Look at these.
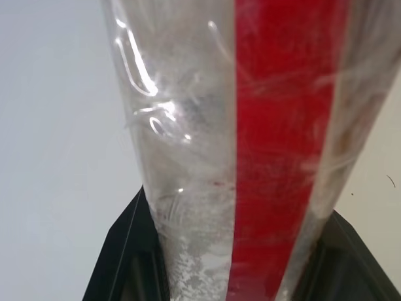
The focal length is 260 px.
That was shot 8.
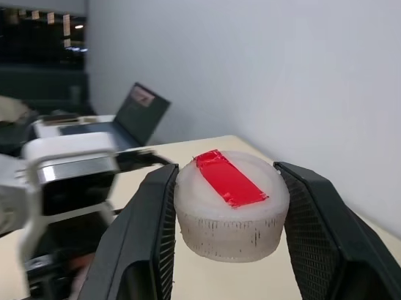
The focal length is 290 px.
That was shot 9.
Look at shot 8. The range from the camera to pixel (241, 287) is 0.067 metres.
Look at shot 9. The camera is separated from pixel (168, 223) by 0.073 metres.
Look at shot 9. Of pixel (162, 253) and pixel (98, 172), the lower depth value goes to pixel (162, 253).
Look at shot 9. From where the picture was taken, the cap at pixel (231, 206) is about 0.079 metres away.
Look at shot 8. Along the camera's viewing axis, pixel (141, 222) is 0.067 metres out.
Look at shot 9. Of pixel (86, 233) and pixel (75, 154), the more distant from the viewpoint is pixel (86, 233).
